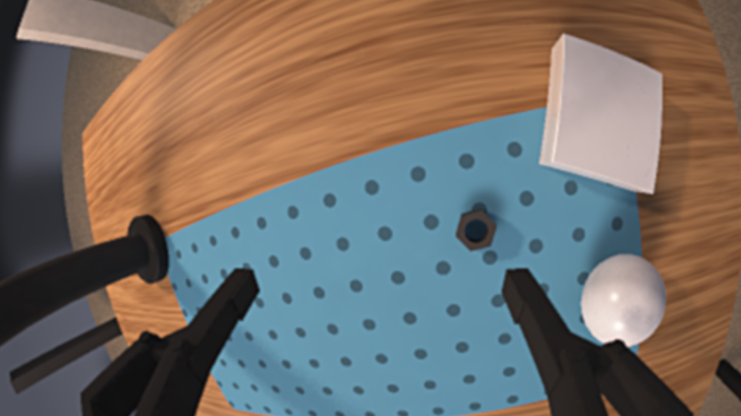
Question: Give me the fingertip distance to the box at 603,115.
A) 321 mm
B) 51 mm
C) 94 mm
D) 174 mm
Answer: D) 174 mm

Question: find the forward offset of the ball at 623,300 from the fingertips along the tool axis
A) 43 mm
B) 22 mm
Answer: B) 22 mm

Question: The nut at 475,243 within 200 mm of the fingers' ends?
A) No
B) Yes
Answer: B) Yes

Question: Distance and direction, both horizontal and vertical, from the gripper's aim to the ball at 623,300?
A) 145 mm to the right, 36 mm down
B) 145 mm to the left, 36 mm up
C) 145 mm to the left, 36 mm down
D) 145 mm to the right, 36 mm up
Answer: A) 145 mm to the right, 36 mm down

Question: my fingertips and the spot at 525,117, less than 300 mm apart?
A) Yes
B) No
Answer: A) Yes

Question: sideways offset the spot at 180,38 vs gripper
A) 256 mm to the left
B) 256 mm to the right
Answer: A) 256 mm to the left

